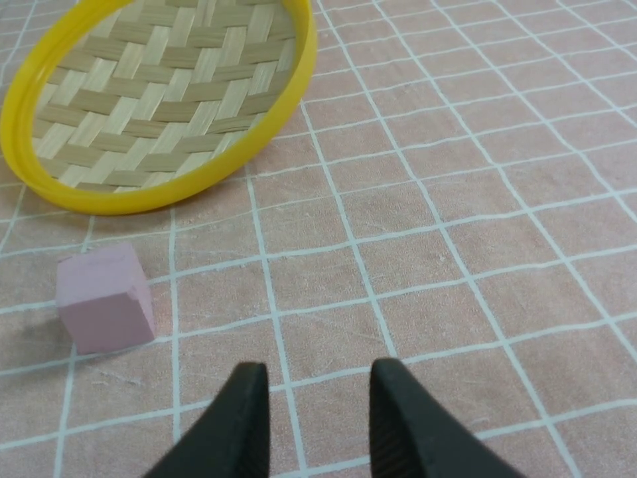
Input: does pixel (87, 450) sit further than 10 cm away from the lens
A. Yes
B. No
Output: A
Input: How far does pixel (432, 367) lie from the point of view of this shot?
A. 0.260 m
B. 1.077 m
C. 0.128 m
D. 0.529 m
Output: A
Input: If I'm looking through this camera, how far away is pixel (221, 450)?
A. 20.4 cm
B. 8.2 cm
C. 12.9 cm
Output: B
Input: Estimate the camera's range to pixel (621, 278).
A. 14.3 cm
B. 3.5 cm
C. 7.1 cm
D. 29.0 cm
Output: D
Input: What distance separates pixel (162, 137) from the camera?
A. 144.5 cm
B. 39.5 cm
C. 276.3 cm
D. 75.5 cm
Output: B
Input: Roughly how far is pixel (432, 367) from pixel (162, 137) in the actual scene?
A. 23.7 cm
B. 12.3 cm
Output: A
